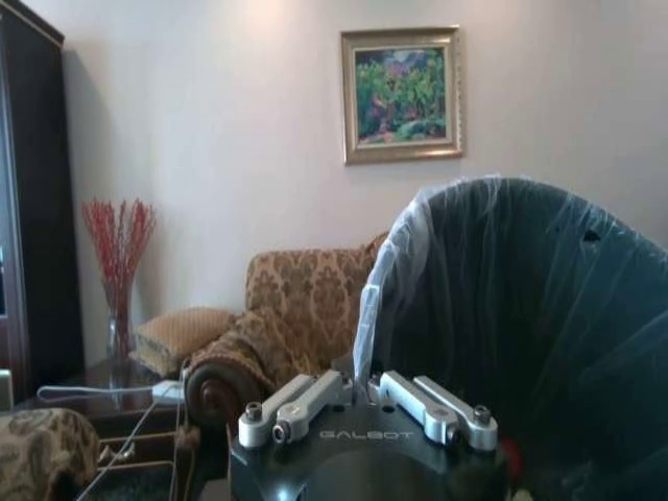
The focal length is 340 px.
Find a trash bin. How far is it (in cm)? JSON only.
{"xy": [511, 292], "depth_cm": 25.2}
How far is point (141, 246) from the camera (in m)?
2.136
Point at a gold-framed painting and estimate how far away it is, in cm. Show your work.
Location: (402, 73)
Endpoints: (344, 96), (462, 93)
Size in pixels = sqrt((462 - 344)^2 + (96 - 93)^2) = 118 px
True size: about 77.6 cm
Distance from the camera = focal length * true size / size in pixels = 340 * 77.6 / 118 = 223.6 cm
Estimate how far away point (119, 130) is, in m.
2.211
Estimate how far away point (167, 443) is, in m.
1.417
